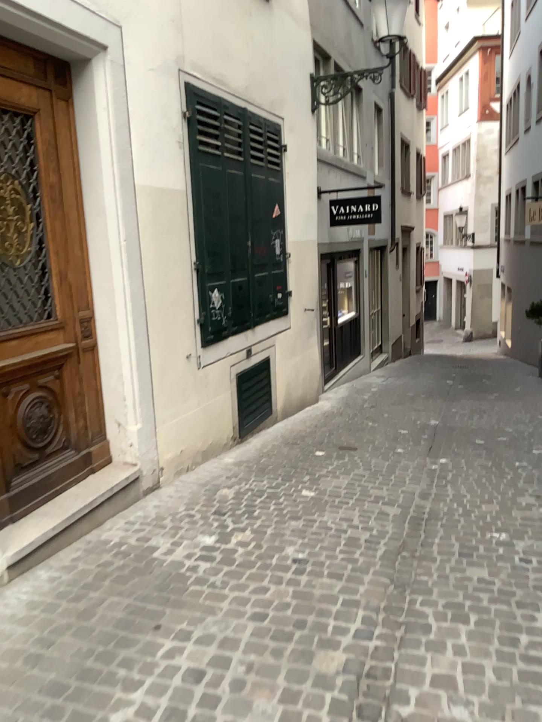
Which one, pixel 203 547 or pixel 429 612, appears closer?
pixel 429 612

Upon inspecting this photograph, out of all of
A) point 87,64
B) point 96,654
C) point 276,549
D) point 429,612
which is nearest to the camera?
point 96,654

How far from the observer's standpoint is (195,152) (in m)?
4.60

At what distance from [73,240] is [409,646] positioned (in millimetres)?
2878

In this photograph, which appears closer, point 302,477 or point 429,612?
point 429,612

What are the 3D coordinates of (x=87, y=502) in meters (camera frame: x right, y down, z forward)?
(-1.08, 0.84, 3.53)

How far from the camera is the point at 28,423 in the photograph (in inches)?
133

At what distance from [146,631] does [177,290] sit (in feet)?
8.21

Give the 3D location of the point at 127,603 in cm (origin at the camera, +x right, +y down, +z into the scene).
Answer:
(-66, 112, 276)

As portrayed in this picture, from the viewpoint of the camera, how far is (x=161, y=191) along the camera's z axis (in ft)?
13.6

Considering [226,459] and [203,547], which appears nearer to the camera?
[203,547]

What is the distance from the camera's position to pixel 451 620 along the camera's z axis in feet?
8.50

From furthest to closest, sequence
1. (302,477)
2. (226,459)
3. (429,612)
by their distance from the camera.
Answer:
(226,459)
(302,477)
(429,612)

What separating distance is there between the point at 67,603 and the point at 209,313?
103 inches

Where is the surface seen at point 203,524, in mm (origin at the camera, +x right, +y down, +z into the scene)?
(-417, 1004, 3645)

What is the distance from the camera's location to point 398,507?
3.96m

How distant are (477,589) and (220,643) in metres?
1.25

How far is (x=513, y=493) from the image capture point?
13.7 feet

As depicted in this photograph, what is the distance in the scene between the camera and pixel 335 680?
87.7 inches

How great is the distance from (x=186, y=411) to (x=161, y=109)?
7.13 ft

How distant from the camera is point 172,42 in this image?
423cm

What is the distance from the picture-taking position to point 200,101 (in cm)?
464

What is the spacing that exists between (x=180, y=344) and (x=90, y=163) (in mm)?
1430
